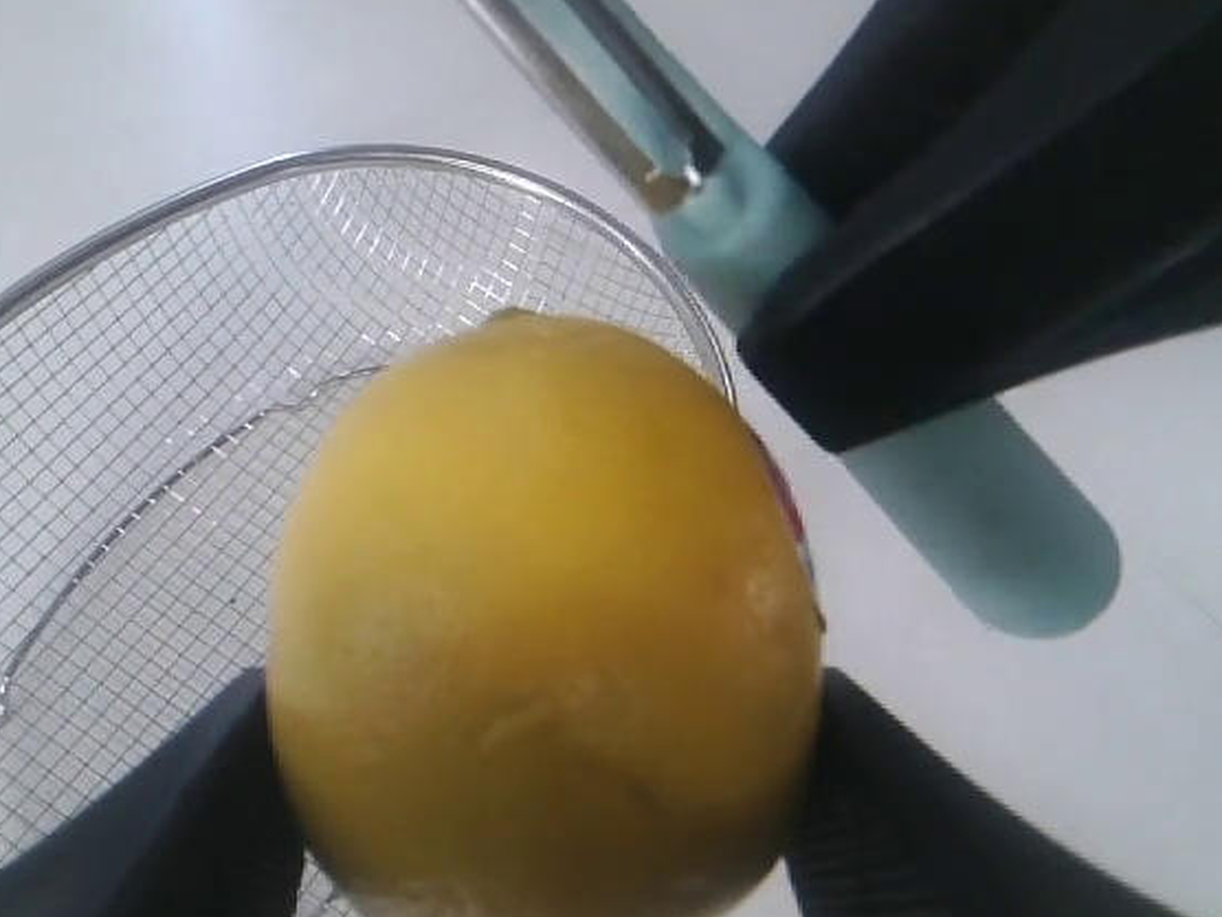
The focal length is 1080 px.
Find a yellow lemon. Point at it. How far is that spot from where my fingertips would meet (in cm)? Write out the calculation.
Where the fingertips would meet: at (541, 742), depth: about 12.0 cm
Yellow lemon: at (546, 636), depth: about 8.8 cm
Ahead = object depth - fingertip depth = 8.8 - 12.0 = -3.2 cm
Right of the fingertips: about 0.0 cm
Down from the fingertips: about -1.7 cm
Distance = sqrt(ahead^2 + right^2 + down^2) = sqrt((-3.2)^2 + 0.0^2 + (-1.7)^2) = 3.6 cm
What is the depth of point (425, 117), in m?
0.437
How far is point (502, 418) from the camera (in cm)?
9.6
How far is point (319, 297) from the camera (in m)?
0.358
